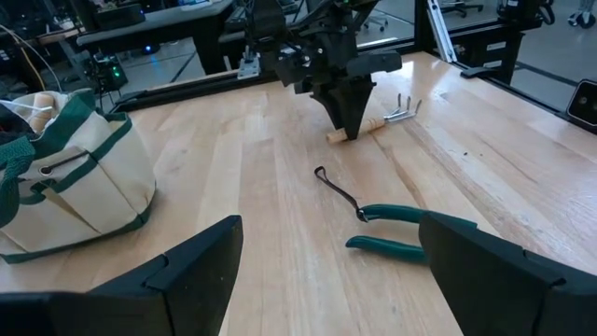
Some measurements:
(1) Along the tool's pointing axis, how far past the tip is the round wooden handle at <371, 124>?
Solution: approximately 33.3 cm
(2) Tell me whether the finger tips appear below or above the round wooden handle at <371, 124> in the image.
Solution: below
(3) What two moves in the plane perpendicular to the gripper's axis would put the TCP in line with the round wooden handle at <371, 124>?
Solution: 9.0 cm right, 3.0 cm down
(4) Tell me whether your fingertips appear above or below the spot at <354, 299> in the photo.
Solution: above
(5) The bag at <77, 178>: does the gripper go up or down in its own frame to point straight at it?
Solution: down
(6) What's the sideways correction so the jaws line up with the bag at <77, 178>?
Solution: 20.8 cm left
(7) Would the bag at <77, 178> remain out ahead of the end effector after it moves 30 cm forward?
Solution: no
